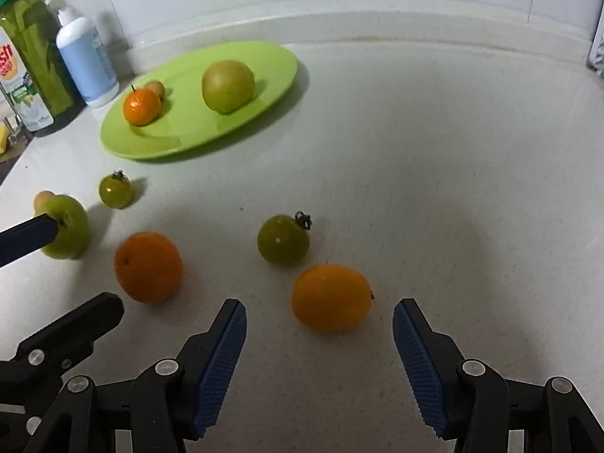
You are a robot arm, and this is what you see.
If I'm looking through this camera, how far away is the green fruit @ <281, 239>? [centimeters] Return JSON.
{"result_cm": 16.8}
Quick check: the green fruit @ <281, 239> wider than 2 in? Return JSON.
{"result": false}
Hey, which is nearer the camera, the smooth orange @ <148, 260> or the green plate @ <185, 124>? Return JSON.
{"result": "smooth orange"}
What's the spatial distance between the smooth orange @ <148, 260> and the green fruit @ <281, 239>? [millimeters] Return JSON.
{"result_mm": 74}
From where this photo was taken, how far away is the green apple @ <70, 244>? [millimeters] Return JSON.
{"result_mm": 183}
